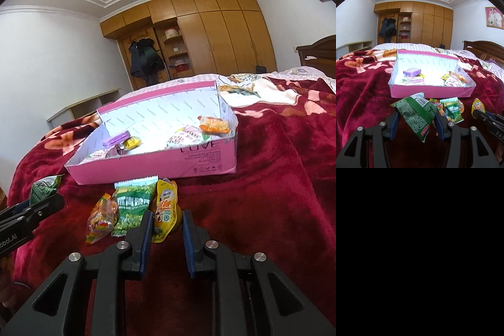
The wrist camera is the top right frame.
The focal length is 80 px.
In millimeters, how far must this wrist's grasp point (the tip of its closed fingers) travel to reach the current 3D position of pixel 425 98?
95

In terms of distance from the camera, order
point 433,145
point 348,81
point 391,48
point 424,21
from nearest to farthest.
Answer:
point 433,145 → point 348,81 → point 391,48 → point 424,21

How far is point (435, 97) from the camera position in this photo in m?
0.221

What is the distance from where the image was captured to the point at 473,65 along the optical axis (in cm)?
64.8

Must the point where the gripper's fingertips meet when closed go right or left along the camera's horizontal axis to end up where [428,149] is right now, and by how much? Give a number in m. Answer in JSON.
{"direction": "right", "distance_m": 0.025}

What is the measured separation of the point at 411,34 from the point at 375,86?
9.395 ft

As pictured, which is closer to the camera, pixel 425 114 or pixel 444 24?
pixel 425 114

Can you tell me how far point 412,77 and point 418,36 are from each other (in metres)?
2.851

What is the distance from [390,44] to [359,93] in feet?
3.408

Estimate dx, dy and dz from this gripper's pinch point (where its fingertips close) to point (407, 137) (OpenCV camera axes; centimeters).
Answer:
(-1.8, 6.4, 0.1)

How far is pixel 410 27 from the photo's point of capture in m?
2.349

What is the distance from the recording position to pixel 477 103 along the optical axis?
0.152 m

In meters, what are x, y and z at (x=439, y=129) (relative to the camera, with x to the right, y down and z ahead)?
(0.023, 0.050, 0.076)

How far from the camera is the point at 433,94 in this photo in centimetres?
21.2

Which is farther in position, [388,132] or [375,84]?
[375,84]

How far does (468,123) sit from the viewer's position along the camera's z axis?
159 millimetres

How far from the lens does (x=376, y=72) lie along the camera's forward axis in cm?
25.7

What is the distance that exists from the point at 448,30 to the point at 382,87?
3351 mm

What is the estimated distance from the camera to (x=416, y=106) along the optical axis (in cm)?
9.2

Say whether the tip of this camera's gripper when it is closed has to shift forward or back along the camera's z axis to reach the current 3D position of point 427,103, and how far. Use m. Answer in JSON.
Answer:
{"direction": "back", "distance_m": 0.030}

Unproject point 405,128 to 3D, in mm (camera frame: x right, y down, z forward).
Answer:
(-31, 95, 147)

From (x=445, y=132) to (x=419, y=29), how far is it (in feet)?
10.098

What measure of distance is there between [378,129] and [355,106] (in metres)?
0.144

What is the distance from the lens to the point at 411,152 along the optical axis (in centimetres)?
10.3

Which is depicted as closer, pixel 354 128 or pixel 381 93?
pixel 354 128

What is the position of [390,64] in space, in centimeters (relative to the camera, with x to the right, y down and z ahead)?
(-14.4, -9.7, 36.9)

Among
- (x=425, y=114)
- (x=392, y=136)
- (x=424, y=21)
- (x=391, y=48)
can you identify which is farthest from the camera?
(x=424, y=21)
